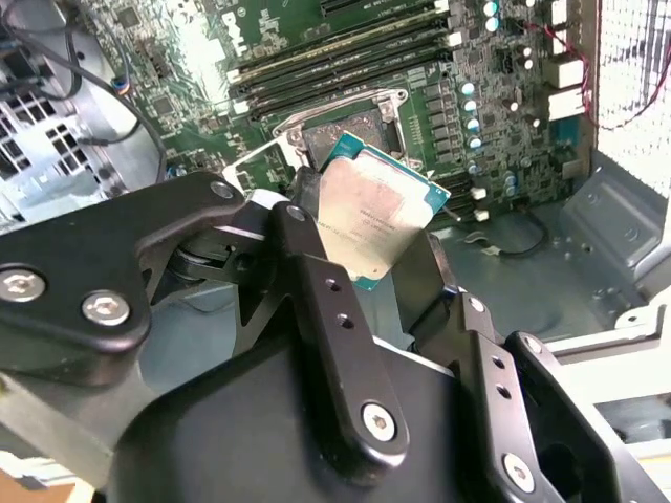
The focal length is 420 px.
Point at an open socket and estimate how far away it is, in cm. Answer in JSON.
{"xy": [337, 124], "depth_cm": 30.6}
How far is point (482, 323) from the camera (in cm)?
11.3
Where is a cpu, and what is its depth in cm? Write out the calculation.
Position in the image: (372, 215)
Edges: (318, 184), (409, 241)
Size in the image = sqrt((409 - 318)^2 + (241 - 184)^2) = 107 px
Physical size ≈ 4.0 cm
Depth = focal length * physical size / size in the image = 420 * 4.0 / 107 = 15.7 cm
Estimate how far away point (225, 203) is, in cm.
10.0
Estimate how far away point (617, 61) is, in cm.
29.8
